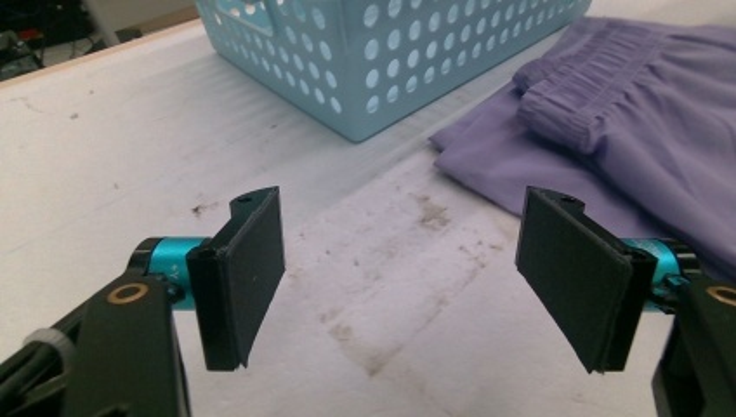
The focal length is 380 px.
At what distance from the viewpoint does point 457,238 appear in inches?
6.62

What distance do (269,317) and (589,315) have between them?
11.1 centimetres

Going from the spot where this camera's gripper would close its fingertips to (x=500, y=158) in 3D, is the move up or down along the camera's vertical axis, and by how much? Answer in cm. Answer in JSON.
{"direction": "up", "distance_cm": 2.8}

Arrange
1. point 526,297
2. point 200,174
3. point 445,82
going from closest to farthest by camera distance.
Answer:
point 526,297
point 200,174
point 445,82

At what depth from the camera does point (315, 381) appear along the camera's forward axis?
12.9 centimetres

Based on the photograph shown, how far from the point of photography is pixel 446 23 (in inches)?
8.36

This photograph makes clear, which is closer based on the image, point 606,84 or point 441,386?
point 441,386

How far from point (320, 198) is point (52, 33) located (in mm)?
2653

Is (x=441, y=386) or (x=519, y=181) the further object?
(x=519, y=181)

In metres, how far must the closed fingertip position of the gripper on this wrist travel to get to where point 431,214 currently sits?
0.07

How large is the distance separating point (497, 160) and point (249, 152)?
139 mm

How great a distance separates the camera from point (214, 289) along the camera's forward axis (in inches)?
2.80

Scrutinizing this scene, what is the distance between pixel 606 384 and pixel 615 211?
0.270 feet

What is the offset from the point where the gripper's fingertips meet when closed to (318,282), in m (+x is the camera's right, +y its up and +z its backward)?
(-0.030, -0.029, -0.045)

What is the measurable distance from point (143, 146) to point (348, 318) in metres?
0.18

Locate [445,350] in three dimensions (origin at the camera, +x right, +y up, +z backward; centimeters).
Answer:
(2.7, -5.0, -13.4)

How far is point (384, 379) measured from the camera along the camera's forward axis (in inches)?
5.05

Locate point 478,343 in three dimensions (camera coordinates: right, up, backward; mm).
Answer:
(39, -48, -135)

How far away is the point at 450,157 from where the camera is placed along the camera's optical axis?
19.4 cm

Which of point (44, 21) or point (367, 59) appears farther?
point (44, 21)

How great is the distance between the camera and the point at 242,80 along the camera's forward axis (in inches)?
11.14

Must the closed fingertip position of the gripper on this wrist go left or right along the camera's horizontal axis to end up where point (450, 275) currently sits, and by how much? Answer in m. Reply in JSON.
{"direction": "right", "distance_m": 0.024}

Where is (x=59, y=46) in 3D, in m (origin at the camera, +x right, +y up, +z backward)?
(-1.696, 0.894, -2.057)

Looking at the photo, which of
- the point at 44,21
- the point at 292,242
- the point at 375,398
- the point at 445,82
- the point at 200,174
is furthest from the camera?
the point at 44,21

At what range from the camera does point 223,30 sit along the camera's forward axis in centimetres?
27.5

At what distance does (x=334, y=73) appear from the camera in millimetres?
193

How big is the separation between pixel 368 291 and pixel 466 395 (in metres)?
0.05
